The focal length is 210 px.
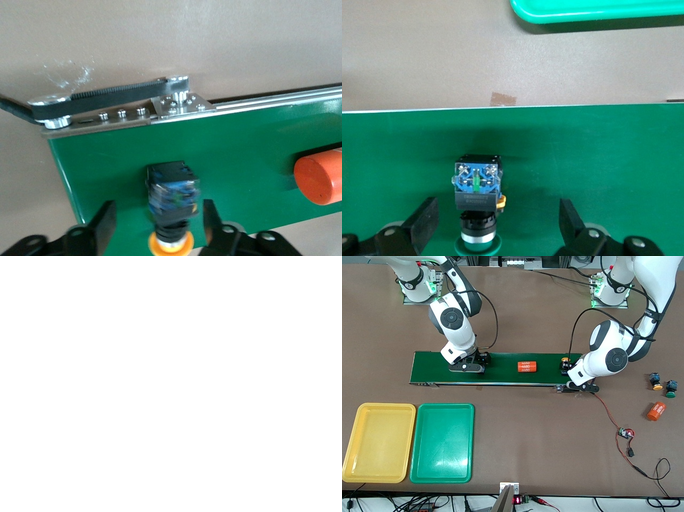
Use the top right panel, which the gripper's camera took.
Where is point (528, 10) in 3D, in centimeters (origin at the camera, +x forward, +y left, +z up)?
(20.7, -1.4, 12.0)

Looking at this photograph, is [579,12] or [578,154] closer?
[578,154]

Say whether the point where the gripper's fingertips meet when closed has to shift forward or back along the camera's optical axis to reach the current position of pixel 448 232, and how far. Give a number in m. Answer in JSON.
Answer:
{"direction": "forward", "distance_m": 0.025}

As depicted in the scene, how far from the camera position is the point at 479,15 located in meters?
0.230

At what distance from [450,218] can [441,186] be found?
32 mm

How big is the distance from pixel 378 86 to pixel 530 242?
242 mm

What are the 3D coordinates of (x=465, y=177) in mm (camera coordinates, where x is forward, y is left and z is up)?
(150, 36, -36)

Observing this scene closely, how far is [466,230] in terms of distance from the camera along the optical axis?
0.509 ft

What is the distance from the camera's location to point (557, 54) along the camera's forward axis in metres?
0.233

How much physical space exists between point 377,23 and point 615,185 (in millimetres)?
304

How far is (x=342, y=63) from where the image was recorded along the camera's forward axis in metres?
0.242

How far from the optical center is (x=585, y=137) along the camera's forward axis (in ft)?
0.570

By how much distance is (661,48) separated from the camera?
0.750 ft

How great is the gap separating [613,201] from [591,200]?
0.019m

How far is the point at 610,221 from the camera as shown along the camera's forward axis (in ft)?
0.602

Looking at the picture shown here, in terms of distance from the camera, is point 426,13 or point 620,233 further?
point 426,13

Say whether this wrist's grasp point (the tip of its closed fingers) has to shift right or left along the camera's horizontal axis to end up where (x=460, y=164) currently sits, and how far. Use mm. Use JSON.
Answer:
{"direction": "left", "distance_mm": 29}

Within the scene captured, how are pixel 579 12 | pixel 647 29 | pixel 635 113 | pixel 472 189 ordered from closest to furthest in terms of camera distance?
pixel 472 189 < pixel 635 113 < pixel 579 12 < pixel 647 29

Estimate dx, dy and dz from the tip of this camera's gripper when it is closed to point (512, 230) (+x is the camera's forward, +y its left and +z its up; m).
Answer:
(0.023, -0.009, -0.033)

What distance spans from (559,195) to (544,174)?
0.024 m

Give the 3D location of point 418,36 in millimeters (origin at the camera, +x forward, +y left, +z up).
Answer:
(235, 111, 107)

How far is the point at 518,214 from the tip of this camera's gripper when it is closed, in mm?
31

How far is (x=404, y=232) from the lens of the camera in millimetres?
111

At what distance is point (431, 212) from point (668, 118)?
0.197 meters

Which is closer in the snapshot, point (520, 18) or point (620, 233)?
point (620, 233)

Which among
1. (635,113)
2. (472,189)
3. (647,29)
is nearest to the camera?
(472,189)

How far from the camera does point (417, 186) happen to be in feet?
0.603
